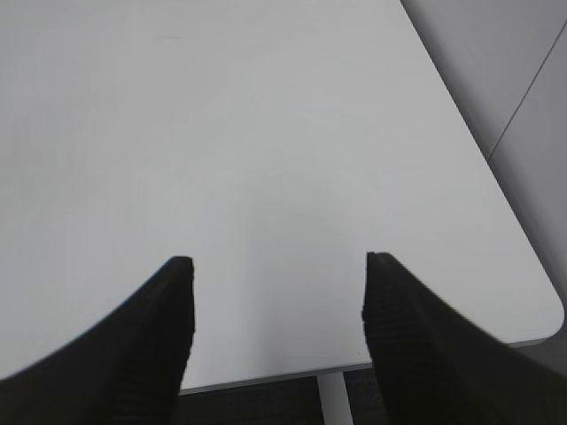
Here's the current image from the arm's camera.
which nearer the spot at (506, 168) or the spot at (442, 49): The spot at (506, 168)
3D distance between the spot at (181, 370) and the spot at (400, 304): 0.06 metres
depth to the spot at (260, 80): 0.54 metres
the spot at (181, 370) camera range: 0.11 metres
the spot at (506, 168) distance from the spot at (464, 127): 0.06 metres
the spot at (47, 86) range from camera: 0.51 metres
the spot at (464, 127) camera range: 0.50 metres
